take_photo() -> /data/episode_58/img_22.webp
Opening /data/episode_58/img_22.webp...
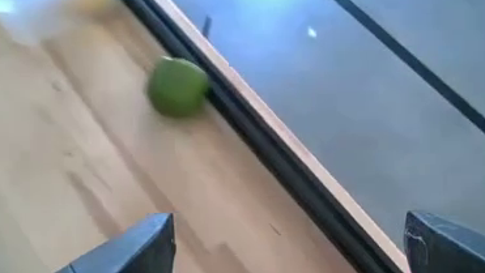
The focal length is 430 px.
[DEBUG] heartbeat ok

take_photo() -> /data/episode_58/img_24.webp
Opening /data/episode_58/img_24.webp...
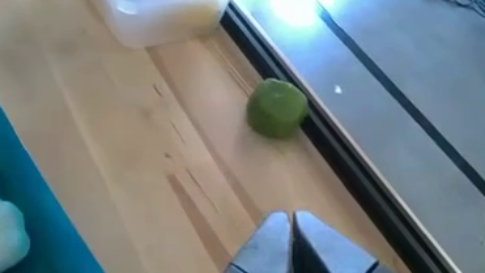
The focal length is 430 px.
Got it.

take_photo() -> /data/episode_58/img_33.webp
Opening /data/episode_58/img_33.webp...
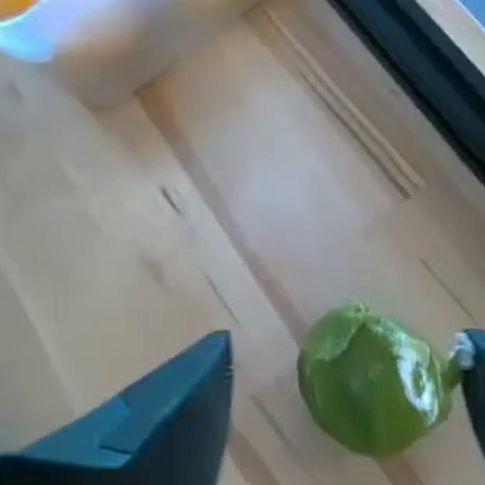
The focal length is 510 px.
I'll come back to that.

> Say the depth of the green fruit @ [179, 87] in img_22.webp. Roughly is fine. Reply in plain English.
35 centimetres from the camera.
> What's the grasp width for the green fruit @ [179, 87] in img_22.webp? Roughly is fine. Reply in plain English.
It's about 5 centimetres across.
